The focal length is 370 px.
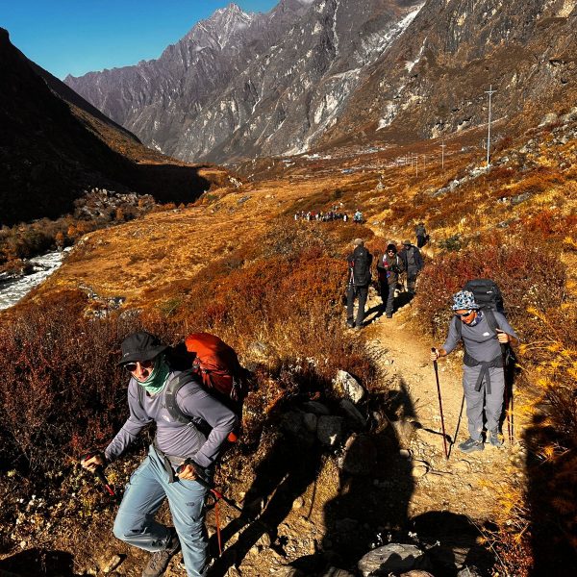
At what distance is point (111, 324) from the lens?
642 cm

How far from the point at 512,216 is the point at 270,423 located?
13.0 metres

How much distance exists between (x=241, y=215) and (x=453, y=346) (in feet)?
123

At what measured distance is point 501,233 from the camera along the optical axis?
1187 centimetres

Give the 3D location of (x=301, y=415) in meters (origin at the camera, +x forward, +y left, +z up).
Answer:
(4.86, -0.17, -1.66)

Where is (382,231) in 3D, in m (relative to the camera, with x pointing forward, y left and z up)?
(20.36, -5.12, 3.13)

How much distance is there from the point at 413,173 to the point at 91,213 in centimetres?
4260

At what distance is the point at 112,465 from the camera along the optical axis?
13.2ft

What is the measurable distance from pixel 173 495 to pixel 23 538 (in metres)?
1.55

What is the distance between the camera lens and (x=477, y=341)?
4453 millimetres

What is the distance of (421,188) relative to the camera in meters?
27.6

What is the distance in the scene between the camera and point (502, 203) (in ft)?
50.0

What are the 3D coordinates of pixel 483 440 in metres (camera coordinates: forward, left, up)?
(4.74, -2.48, -1.94)

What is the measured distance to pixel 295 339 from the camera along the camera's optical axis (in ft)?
22.1

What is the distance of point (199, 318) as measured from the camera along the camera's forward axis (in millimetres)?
8812

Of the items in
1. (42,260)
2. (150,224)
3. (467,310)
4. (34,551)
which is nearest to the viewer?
(34,551)

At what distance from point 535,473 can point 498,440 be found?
1.97ft

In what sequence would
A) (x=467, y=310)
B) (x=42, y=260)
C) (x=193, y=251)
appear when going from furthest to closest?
(x=42, y=260), (x=193, y=251), (x=467, y=310)

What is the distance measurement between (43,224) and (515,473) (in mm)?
51052

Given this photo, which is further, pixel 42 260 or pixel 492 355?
pixel 42 260

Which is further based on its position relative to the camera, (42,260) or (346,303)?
(42,260)

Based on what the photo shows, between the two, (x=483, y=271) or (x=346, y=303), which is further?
(x=346, y=303)

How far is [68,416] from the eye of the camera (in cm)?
409
